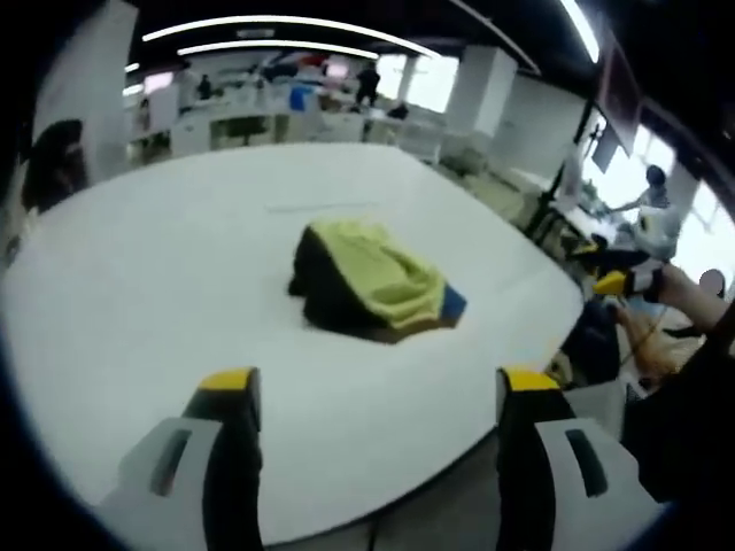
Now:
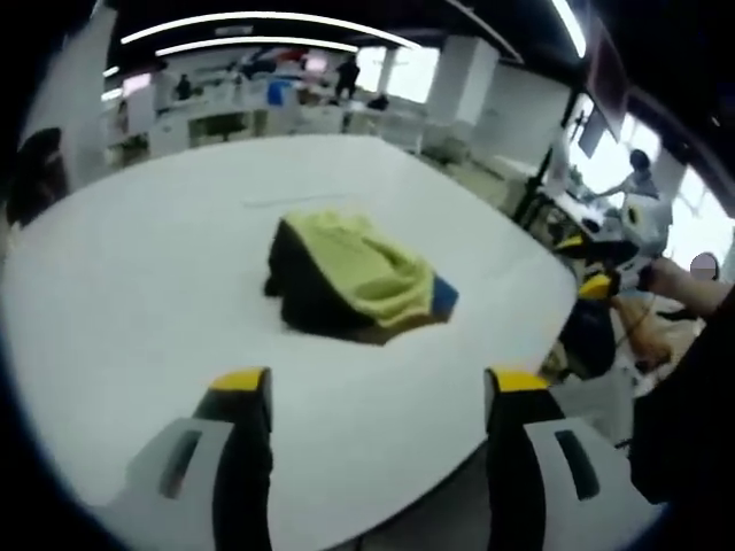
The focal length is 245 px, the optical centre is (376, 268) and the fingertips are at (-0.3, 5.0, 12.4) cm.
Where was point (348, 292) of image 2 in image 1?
[366, 295]
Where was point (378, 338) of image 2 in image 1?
[390, 338]
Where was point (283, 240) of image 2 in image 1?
[308, 245]
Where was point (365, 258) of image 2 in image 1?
[383, 266]
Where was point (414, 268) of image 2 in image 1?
[426, 276]
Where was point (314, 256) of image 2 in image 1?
[336, 261]
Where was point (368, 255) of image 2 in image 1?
[385, 263]
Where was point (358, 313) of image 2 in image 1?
[374, 315]
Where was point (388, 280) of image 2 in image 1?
[402, 286]
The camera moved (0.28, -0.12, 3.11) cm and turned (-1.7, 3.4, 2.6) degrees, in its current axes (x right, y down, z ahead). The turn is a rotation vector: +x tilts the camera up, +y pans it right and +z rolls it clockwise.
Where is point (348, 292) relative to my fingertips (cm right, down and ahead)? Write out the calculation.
In image 1: (366, 295)
Lens distortion: small
With the camera's turn undone = (366, 295) rotated by (1.7, -3.4, -2.6) degrees = (353, 289)
Disparity in x = 353 - 348 = 5 px, too small to triangulate
Depth by eye ≈ 30.1 cm
Right of the camera = (x - centre x) × depth / focal length = (348 - 376) × 30.1 / 245 = -3.4 cm
Down from the camera = (y - centre y) × depth / focal length = (292 - 268) × 30.1 / 245 = 2.9 cm
From the fingertips = (right, down, depth) - fingertips = (-3.4, 2.9, 30.1) - (-0.3, 5.0, 12.4) = (-3.1, -2.1, 17.7) cm
Is that point where the fingertips would close? no
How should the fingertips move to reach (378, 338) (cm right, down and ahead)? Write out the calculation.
In image 1: (390, 338)
Lens distortion: small
With the camera's turn undone = (390, 338) rotated by (1.7, -3.4, -2.6) degrees = (378, 330)
Disparity in y = 330 - 338 = -8 px, too small to triangulate
Depth by eye ≈ 31.3 cm
Right of the camera ≈ 0.2 cm
Down from the camera ≈ 9.1 cm
From the fingertips = (right, down, depth) - fingertips = (0.2, 9.1, 31.3) - (-0.3, 5.0, 12.4) = (0.5, 4.1, 18.9) cm
Is that point where the fingertips would close? no
